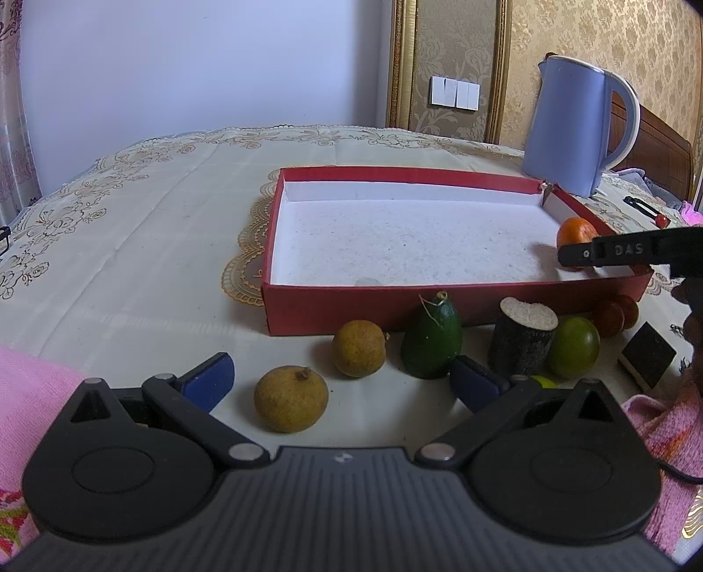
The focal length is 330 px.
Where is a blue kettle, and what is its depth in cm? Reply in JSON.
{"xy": [570, 127], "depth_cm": 38.1}
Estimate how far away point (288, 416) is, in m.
0.116
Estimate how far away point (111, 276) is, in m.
0.205
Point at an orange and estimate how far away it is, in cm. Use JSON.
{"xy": [576, 232], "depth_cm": 23.0}
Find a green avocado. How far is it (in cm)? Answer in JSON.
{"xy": [432, 341], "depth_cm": 14.3}
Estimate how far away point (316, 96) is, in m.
0.852
